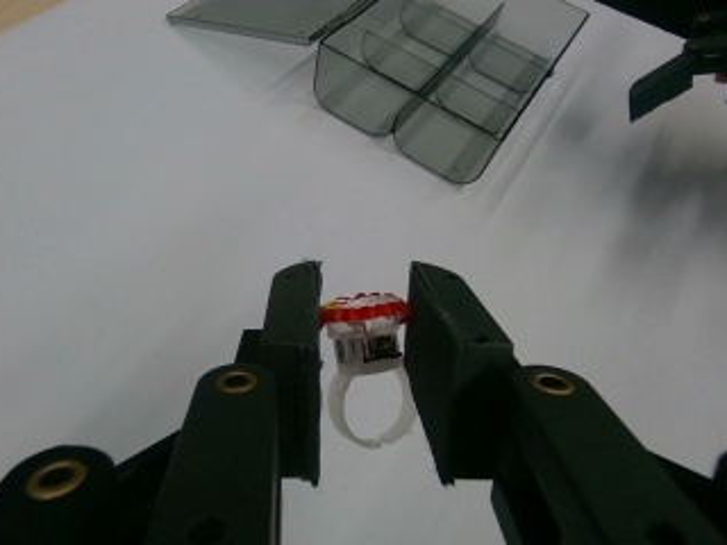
The box at (446, 78) from the white table at (69, 260), distance? Reply in plain English.
=> My estimate is 10.6 in.
How much distance lies between the surface at (414, 371) and the surface at (330, 139), point to point? Reply in plain English.
=> That's roughly 9.5 in.
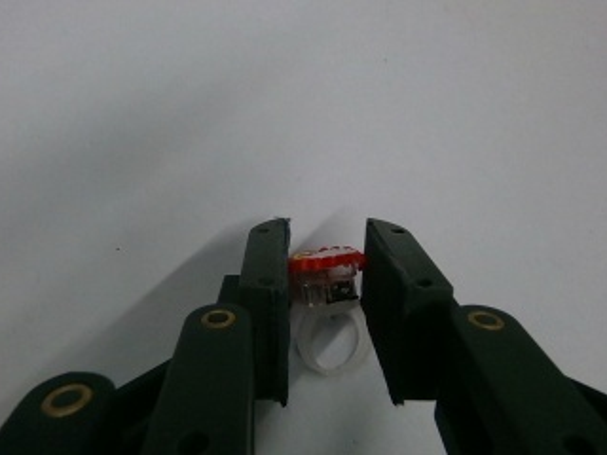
The surface at (69, 169) from the surface at (101, 251), distance? Reply in plain English.
=> My estimate is 1.0 in.
How much distance lies between the surface at (380, 35) and the surface at (583, 245), point to point? Reply in plain English.
=> That's roughly 4.3 in.
